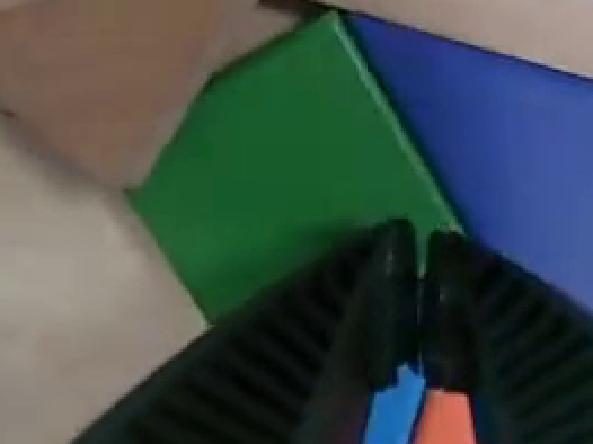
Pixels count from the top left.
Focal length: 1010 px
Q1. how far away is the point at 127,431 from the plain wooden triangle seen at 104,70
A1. 0.052 m.

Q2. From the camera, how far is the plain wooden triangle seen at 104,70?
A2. 0.132 m.

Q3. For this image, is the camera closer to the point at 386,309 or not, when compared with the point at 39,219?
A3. Yes.

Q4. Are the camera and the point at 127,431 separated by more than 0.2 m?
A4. No.

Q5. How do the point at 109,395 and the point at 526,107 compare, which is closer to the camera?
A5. The point at 526,107.

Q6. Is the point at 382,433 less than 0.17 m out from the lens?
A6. Yes.

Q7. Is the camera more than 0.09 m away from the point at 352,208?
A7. Yes.

